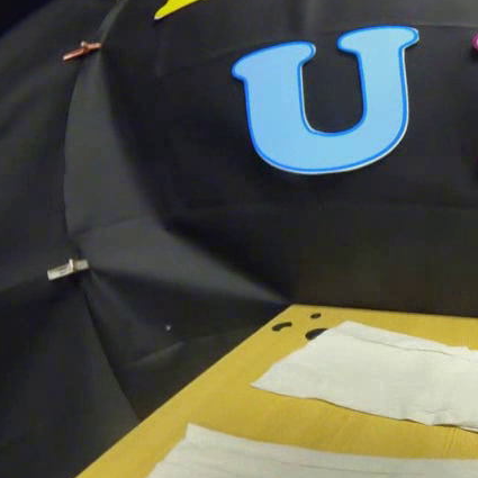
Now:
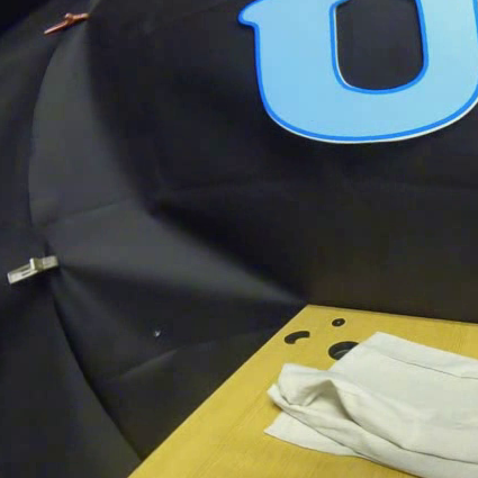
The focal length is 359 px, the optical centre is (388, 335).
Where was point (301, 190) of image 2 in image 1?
[283, 210]
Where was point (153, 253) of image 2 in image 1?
[167, 261]
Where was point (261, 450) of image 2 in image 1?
[245, 398]
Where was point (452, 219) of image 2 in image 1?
[394, 228]
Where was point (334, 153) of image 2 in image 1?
[305, 181]
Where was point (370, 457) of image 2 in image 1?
[324, 399]
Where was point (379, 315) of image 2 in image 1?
[349, 310]
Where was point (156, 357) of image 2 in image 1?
[167, 347]
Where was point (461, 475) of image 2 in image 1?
[391, 411]
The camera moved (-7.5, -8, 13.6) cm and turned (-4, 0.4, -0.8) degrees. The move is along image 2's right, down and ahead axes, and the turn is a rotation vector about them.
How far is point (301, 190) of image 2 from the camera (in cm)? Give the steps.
Same point in image 1: (283, 210)
Lens distortion: too large to triangulate
Estimated depth ≈ 46.6 cm
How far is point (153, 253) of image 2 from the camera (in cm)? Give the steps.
Same point in image 1: (167, 261)
Lens distortion: too large to triangulate
Estimated depth ≈ 56.5 cm
